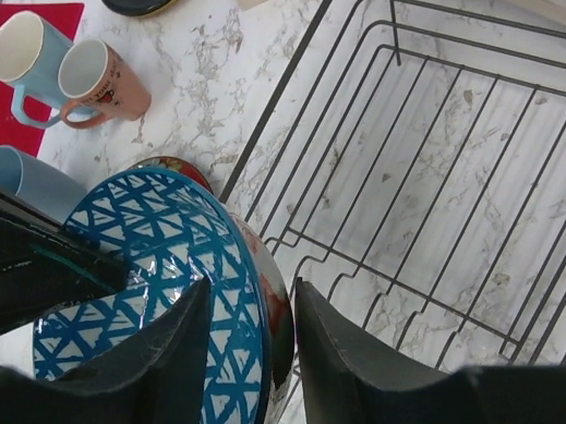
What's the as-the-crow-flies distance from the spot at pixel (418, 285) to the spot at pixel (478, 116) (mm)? 157mm.
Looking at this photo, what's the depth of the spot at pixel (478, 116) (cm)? 38.5cm.
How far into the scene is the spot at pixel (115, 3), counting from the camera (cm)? 53.2cm.
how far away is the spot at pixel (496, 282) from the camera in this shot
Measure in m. 0.351m.
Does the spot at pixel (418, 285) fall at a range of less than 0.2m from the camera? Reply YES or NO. NO.
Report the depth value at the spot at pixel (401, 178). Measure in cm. 39.4cm.
